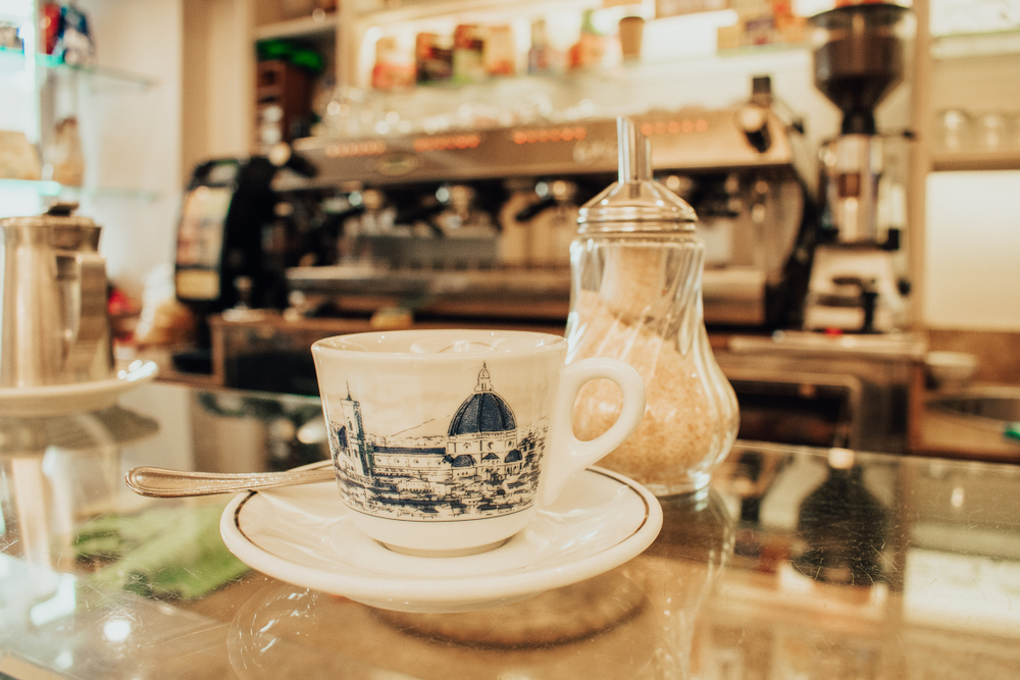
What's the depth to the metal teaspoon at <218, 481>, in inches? 13.8 inches.
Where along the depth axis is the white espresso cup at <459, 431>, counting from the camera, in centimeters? 31.3 centimeters.
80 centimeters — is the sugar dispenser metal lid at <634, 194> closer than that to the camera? Yes.
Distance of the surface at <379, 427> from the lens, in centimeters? 31.6 centimeters.
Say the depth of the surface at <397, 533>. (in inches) 12.5 inches.
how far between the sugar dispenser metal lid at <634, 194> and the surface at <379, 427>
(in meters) 0.165 meters.
